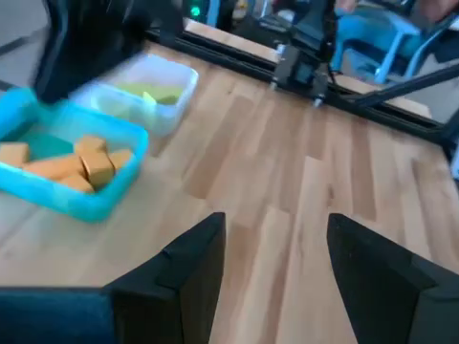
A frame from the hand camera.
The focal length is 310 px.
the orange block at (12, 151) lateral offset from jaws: 30.5 cm left.
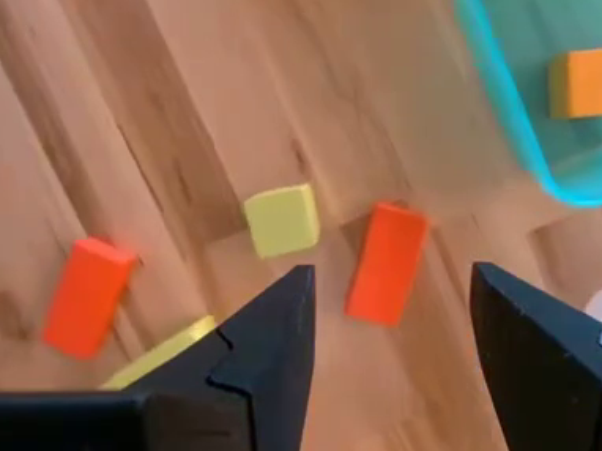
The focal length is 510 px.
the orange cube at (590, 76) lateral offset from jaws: 10.0 cm right.
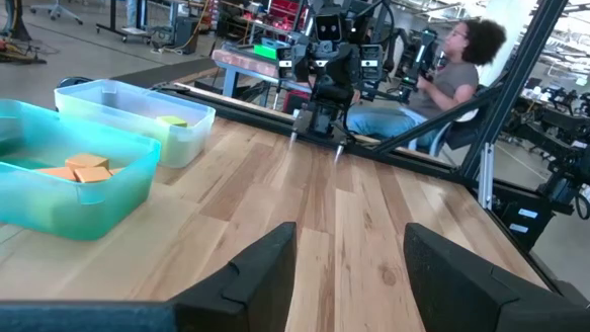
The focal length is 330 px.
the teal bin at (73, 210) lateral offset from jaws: 23.0 cm left.
